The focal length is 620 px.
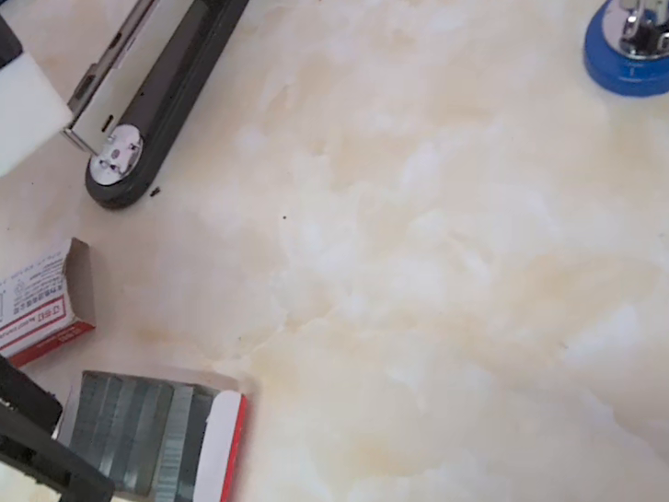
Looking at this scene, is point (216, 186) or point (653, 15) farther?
point (216, 186)

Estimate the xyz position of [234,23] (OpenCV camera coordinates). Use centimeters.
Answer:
(-4.7, -9.9, 29.0)

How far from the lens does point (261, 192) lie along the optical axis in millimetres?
247

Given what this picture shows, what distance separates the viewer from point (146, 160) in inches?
10.64

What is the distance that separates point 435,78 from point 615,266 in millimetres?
94

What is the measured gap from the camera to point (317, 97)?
255 mm

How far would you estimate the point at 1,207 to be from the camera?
311 millimetres

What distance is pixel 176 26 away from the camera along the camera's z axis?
0.902 ft

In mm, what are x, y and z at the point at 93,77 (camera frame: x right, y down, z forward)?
(-101, -67, 258)

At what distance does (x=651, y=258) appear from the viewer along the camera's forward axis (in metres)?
0.181

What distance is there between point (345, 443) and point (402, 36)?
14.9cm

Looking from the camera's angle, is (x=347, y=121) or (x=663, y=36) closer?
(x=663, y=36)

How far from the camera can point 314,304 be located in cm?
21.9

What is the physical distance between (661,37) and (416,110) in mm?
81

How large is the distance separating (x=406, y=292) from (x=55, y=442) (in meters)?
0.115

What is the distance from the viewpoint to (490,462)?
6.95 inches

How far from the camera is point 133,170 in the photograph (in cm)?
26.8

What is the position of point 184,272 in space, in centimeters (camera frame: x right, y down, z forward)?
(-6.1, 0.8, 24.8)

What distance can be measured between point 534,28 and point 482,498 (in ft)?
0.503

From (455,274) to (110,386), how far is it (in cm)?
13.2
